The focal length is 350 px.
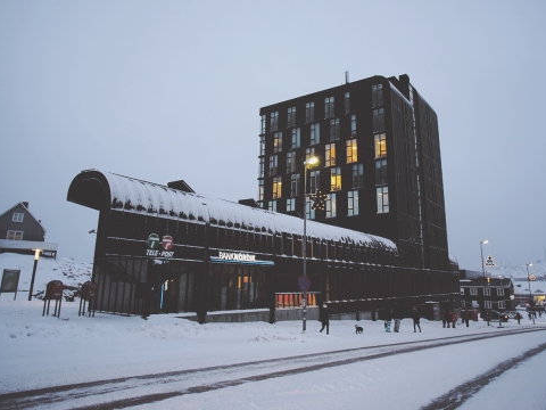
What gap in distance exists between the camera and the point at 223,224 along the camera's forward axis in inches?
1048

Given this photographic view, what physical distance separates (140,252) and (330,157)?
4262cm

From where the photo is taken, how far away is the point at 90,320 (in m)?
18.7

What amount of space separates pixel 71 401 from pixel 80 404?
1.13 feet

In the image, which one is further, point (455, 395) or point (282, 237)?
point (282, 237)

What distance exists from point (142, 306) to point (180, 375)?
13405 millimetres

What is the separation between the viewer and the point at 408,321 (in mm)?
41630

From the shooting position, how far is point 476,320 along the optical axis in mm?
49294

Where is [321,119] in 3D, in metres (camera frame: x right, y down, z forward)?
(8.46, -14.91, 60.98)

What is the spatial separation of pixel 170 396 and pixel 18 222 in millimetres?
64226

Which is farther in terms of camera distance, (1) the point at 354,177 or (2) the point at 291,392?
(1) the point at 354,177

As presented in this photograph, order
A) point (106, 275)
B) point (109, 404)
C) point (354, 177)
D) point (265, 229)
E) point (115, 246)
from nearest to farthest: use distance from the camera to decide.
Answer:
point (109, 404) < point (115, 246) < point (106, 275) < point (265, 229) < point (354, 177)

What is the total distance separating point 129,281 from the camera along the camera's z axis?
75.1ft

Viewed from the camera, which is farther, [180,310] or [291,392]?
[180,310]

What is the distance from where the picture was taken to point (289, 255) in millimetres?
32405

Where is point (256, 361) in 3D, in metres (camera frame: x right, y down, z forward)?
(-0.52, 5.08, 11.48)

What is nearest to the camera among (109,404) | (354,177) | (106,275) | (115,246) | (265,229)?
(109,404)

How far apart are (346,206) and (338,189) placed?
317 cm

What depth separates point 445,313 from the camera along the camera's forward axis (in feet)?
115

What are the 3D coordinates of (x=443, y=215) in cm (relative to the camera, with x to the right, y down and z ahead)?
(3378, 213, 6890)

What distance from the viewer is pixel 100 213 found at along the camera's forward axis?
26.5m

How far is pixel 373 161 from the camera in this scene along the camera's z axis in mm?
54710

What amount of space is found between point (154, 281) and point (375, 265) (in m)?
31.3
